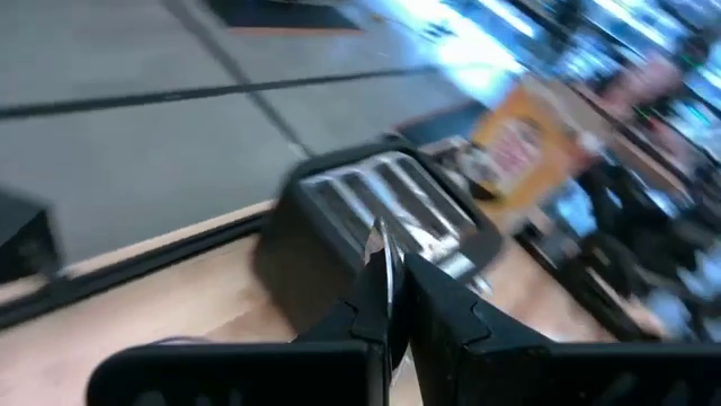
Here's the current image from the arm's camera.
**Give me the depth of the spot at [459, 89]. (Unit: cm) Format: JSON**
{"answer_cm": 366.9}

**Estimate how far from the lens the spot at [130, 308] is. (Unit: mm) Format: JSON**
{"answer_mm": 384}

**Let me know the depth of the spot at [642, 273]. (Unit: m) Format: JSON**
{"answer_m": 0.513}

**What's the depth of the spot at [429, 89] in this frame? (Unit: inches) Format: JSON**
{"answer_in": 132.6}

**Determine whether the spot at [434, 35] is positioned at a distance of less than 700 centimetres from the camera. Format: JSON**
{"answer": true}

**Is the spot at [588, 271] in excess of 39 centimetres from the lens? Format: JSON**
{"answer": true}

